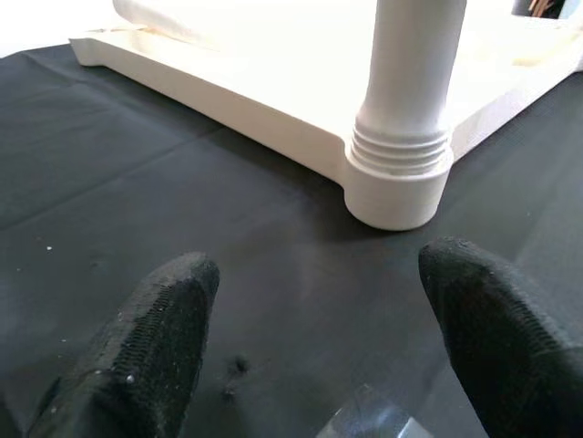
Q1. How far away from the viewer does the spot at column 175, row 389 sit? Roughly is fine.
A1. 7 cm

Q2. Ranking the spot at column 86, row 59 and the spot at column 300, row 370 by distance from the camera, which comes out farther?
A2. the spot at column 86, row 59

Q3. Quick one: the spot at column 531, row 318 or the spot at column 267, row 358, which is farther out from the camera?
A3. the spot at column 267, row 358

